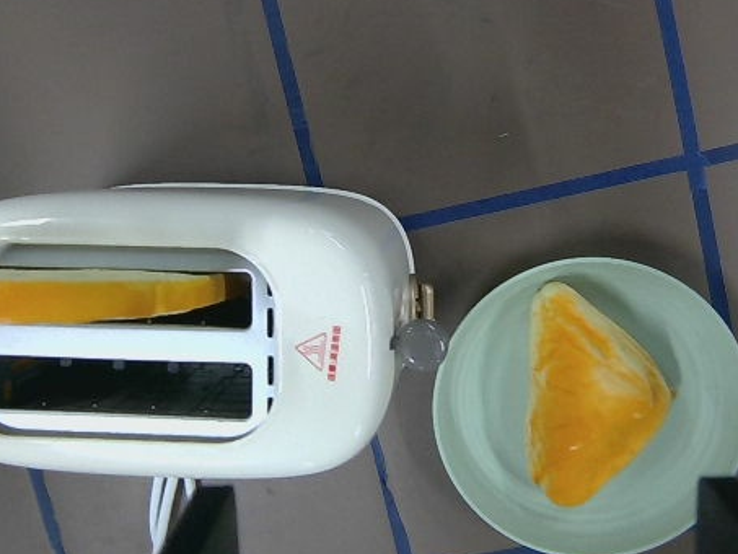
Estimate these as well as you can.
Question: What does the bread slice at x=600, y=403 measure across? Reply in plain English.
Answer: The bread slice at x=600, y=403 measures 8.6 centimeters across.

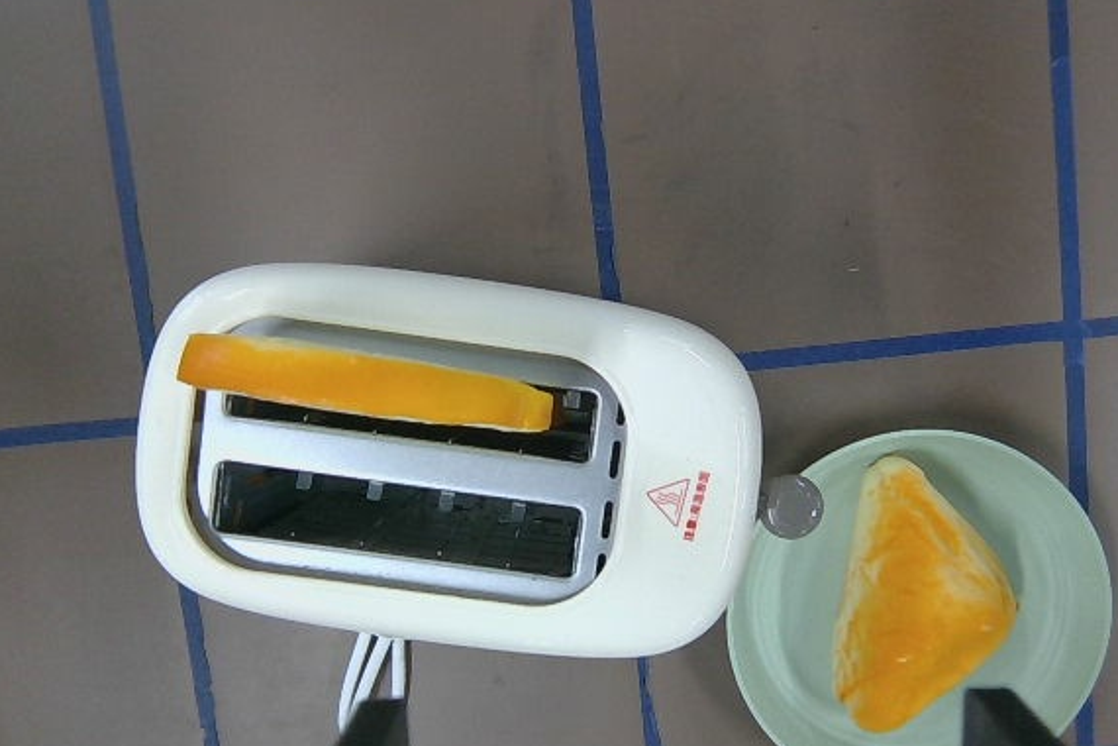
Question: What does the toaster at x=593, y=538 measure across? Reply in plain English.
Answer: The toaster at x=593, y=538 measures 12.9 centimeters across.

